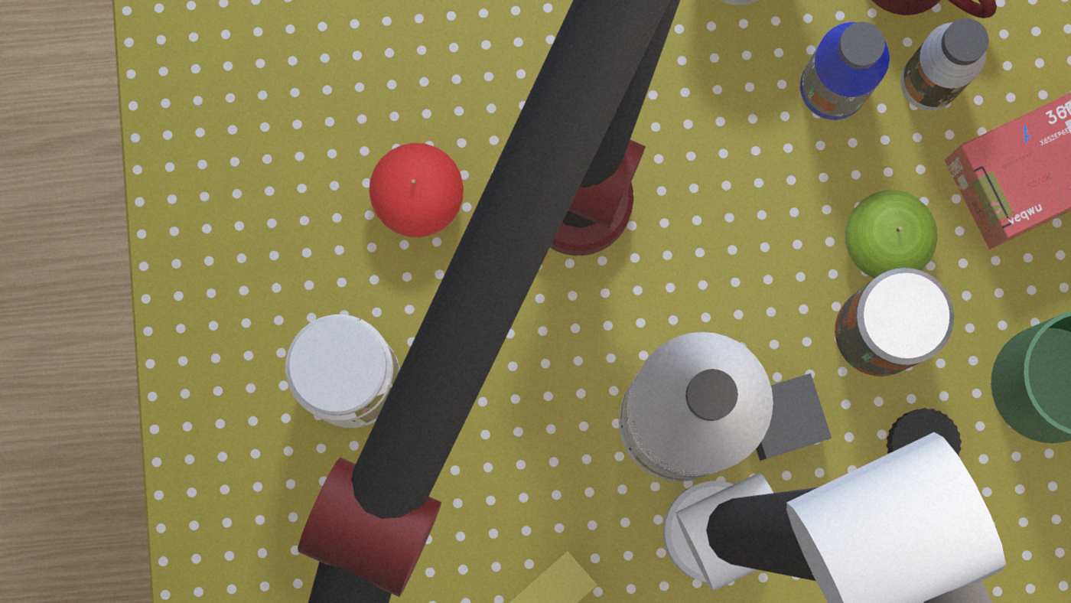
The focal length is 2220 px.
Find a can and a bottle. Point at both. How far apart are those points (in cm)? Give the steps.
Can: at (894, 322), depth ≈ 150.7 cm
Bottle: at (844, 70), depth ≈ 152.5 cm
Gap in the image plane ≈ 17.6 cm
Depth gap = 152.5 − 150.7 = 1.8 cm
Distance = √(gap in the image plane² + depth gap²) = √(17.6² + 1.8²) = 17.7 cm
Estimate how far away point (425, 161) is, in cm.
158.2
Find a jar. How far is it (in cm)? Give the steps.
Pixel: (341, 370)
Edges: (317, 415), (362, 320)
Size in the image = √((362 − 317)² + (415 − 320)²) = 105 px
Actual size ≈ 7.1 cm
Distance = focal length × actual size ÷ size in the image = 2220 × 7.1 ÷ 105 = 150.1 cm
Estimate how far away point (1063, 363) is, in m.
1.623
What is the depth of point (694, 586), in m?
1.610
